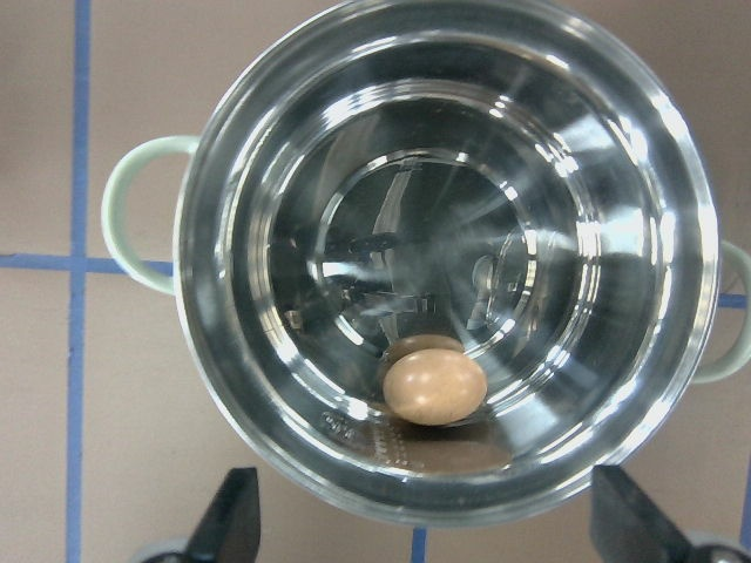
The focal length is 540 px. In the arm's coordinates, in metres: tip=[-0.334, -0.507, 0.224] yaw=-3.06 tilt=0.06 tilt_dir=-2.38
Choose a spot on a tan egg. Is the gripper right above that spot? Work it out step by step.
Tan egg: at (434, 387)
Spot straight below the gripper: (386, 358)
Error right in the image ≈ 0.025 m
Error up in the image ≈ -0.010 m
Image right, in the arm's axes = (cos(yaw), sin(yaw)) = (cos(-3.06), sin(-3.06)) = (-0.997, -0.082)
Image up, in the arm's axes = (-sin(yaw), cos(yaw)) = (0.082, -0.997)
Move = error right × image right + error up × image up = 0.025 × (-0.997, -0.082) + (-0.010) × (0.082, -0.997) = (-0.026, 0.008) m
Target = tip + move = (-0.334, -0.507) + (-0.026, 0.008) = (-0.360, -0.499) m
Distance to move = √((-0.026)² + 0.008²) = 0.027 m
Lined up (within 0.02 m)? 0.027 ≥ 0.02, so no
